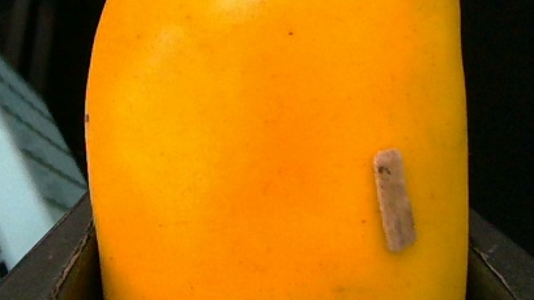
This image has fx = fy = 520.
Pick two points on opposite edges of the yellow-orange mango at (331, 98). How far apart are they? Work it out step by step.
Real size ≈ 5.3 cm
Endpoints: (86, 98), (465, 98)
Size in pixels = 465 − 86 = 379 px
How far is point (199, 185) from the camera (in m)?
0.065
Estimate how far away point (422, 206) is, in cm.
6.5
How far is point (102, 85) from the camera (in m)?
0.074
